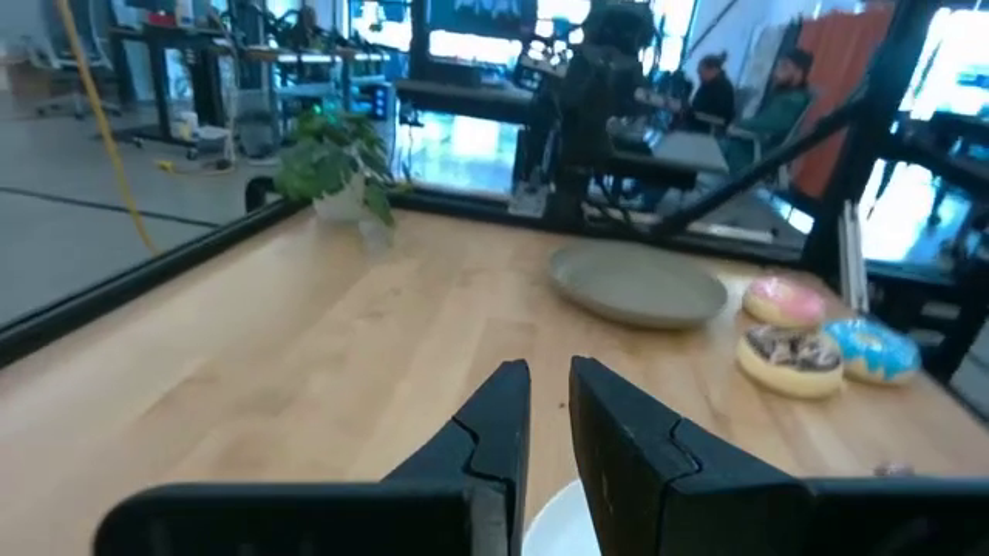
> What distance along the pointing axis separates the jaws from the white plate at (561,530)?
89 mm.
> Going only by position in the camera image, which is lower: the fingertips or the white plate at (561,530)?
The white plate at (561,530).
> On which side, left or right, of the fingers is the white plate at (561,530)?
Right.
